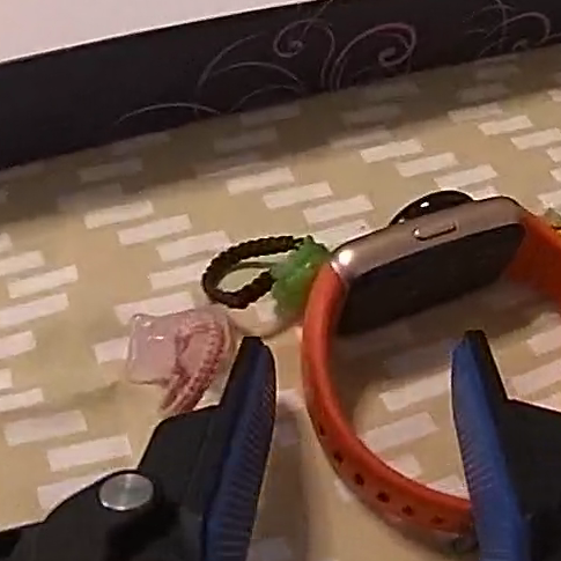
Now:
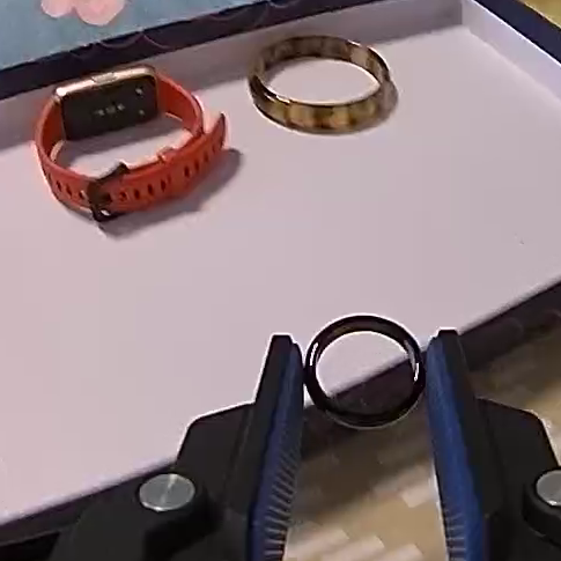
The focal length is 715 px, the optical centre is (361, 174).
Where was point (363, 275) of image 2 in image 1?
out of view
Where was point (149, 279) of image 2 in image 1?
out of view
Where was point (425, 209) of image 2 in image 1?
out of view
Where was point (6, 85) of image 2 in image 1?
out of view
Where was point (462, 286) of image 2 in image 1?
out of view
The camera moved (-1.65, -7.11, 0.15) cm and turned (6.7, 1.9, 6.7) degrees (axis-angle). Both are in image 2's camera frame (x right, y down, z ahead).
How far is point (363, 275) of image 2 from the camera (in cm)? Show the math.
Same point in image 1: out of view, so can't triangulate
Depth by eye ≈ 23.6 cm
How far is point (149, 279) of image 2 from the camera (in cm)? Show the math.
Same point in image 1: out of view, so can't triangulate
Depth by eye ≈ 22.7 cm
